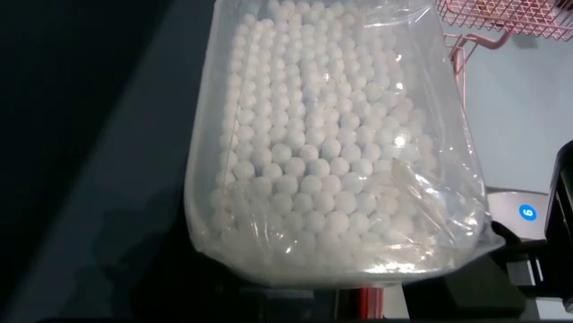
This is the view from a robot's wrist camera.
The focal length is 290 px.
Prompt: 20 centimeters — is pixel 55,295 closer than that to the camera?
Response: Yep.

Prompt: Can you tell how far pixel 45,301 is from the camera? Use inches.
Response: 4.9 inches.

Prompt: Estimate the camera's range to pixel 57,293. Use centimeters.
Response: 12.8 centimeters.

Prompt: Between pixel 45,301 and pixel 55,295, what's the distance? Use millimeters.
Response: 4 millimeters.

